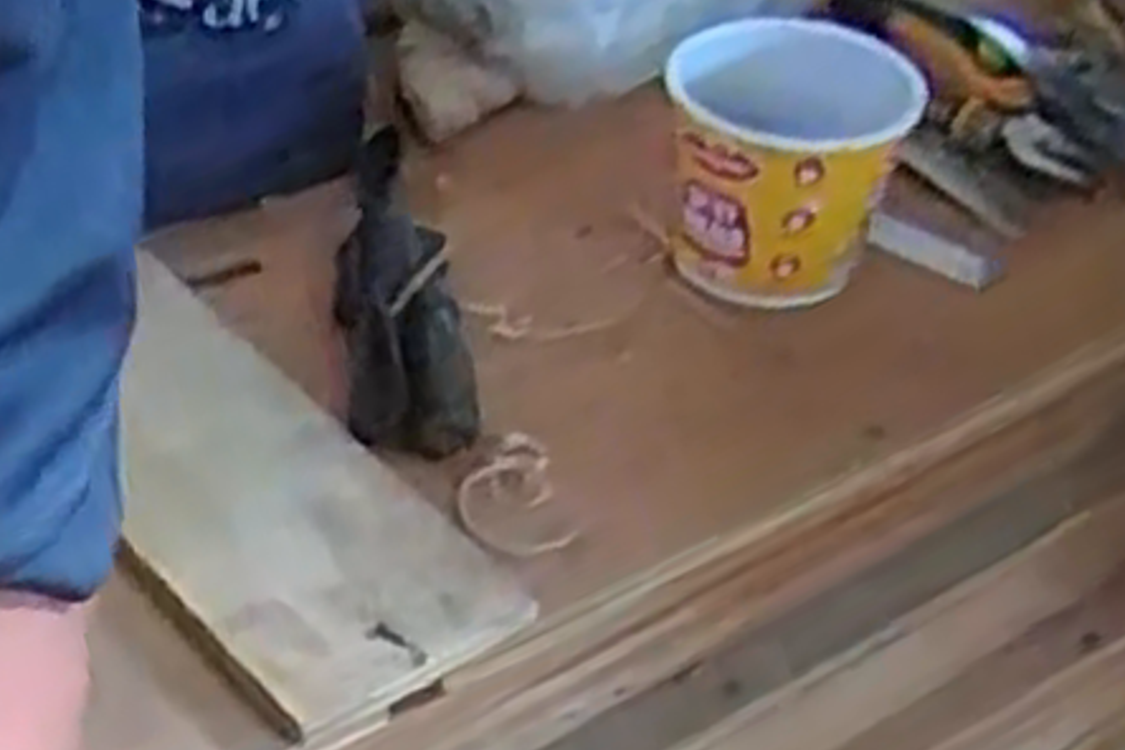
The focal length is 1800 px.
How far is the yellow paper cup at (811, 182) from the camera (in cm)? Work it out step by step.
Edges: (795, 17), (795, 308)
True size ≈ 11.2 cm
Size in pixels = 308 - 17 = 291 px
Depth = focal length × true size / size in pixels = 1800 × 11.2 / 291 = 69.3 cm
